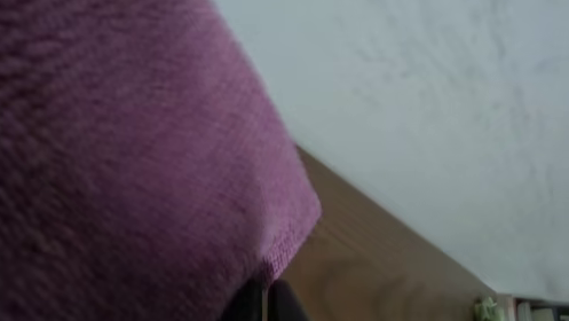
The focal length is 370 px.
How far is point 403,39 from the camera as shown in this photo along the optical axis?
0.238m

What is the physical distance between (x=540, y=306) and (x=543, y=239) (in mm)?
864

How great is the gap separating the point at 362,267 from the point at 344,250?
3.9cm

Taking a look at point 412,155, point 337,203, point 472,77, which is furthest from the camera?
point 412,155

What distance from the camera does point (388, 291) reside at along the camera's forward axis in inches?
16.00

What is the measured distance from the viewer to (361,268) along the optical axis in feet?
1.176

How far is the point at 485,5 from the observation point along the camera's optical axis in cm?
21.5

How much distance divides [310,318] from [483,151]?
9.05 inches

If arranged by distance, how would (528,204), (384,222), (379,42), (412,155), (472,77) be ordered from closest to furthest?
(379,42)
(472,77)
(412,155)
(384,222)
(528,204)

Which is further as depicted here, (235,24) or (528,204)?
(528,204)

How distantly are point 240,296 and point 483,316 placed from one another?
0.844 meters

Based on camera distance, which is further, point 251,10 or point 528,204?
point 528,204

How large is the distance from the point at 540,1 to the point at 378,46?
0.088 meters

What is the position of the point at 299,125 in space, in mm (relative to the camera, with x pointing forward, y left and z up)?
(318, -12, 30)

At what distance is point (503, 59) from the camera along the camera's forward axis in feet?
0.830

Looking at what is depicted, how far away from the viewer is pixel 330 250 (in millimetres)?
313

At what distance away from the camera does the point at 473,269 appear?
82.7 cm

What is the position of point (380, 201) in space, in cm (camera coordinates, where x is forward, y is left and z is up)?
(43.8, -11.1, -4.7)

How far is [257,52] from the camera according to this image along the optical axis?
0.804 feet

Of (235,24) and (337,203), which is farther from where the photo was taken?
(337,203)

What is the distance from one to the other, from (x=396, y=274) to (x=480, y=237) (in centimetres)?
27.7

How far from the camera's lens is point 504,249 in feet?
2.315

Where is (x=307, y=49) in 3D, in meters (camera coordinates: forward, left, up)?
(0.245, -0.014, 0.072)
